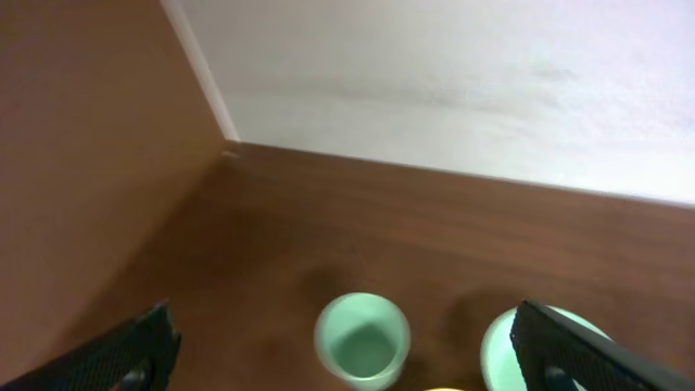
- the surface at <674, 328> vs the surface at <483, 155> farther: The surface at <483, 155>
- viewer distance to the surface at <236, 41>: 547 mm
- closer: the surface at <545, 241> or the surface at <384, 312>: The surface at <384, 312>
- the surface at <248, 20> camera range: 513 mm
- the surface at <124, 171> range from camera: 526 mm
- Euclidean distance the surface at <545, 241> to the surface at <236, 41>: 532 mm
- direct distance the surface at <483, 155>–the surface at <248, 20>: 399 mm
